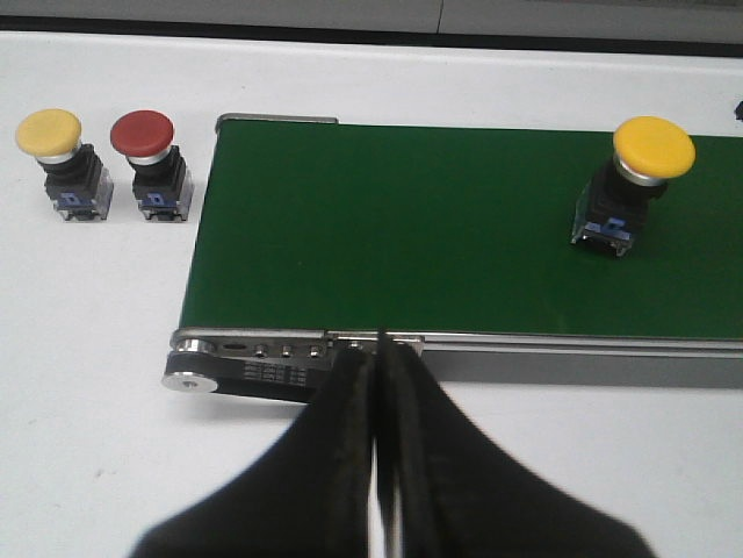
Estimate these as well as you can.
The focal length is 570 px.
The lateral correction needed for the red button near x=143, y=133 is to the left.
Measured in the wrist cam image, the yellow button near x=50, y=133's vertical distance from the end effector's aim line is 1.8 cm up.
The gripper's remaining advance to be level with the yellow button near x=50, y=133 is 26.5 cm.
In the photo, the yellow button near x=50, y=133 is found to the left of the gripper.
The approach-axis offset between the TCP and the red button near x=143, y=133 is 26.8 cm.
